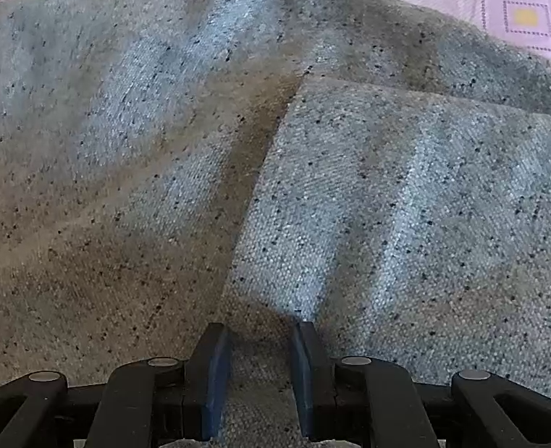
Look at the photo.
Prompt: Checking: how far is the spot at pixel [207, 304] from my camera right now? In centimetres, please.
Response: Its depth is about 15.7 centimetres.

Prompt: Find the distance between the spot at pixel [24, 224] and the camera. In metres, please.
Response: It's roughly 0.189 metres from the lens.

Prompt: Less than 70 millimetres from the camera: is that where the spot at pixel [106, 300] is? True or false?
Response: False

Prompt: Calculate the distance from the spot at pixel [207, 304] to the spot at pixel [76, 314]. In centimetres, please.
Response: About 4.5 centimetres.

